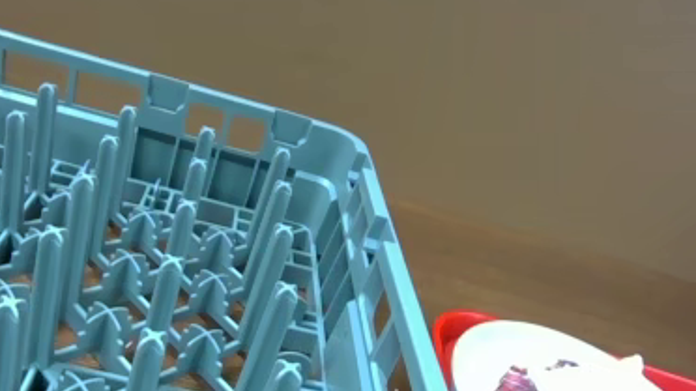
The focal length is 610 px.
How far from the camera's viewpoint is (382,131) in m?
0.621

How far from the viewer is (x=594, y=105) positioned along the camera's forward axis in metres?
0.619

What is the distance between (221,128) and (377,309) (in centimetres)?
19.2

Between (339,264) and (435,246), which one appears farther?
(435,246)

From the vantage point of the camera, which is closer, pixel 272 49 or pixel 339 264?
pixel 339 264

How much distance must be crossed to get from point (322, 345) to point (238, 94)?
312 millimetres

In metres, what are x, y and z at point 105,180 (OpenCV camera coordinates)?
(-0.145, -0.009, 0.351)

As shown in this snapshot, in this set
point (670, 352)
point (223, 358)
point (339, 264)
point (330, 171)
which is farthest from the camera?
point (670, 352)

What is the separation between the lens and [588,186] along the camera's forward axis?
66.0 cm

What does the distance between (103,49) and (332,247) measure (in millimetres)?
318

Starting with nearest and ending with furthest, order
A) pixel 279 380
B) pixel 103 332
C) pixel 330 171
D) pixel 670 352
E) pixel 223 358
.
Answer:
1. pixel 279 380
2. pixel 103 332
3. pixel 223 358
4. pixel 330 171
5. pixel 670 352

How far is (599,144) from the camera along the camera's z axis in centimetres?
63.9

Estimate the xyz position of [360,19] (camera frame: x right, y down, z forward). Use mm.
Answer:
(9, -160, 569)

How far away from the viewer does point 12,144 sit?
12.93 inches

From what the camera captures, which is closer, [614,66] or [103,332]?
[103,332]

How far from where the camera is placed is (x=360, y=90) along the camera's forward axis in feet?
1.968

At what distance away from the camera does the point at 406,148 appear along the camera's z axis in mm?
631

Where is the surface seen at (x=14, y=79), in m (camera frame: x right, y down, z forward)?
(-0.244, -0.085, 0.424)

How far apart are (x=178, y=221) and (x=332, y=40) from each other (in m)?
0.283

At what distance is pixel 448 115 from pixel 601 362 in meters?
0.270

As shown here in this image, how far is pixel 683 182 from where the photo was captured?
26.07 inches

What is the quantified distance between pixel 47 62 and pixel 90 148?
67 mm

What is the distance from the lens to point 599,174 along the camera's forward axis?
2.148 feet
